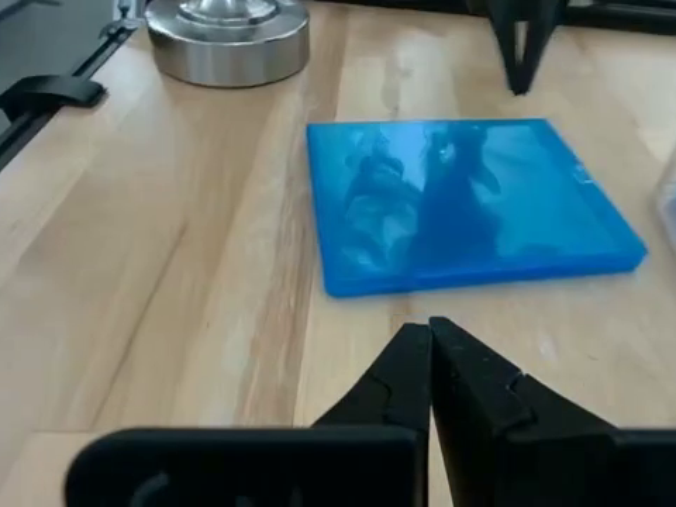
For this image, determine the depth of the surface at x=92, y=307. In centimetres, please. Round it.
22 centimetres
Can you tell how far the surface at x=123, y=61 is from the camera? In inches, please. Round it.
15 inches
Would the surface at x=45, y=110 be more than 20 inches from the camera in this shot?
nope
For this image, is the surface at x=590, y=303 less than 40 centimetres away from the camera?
yep
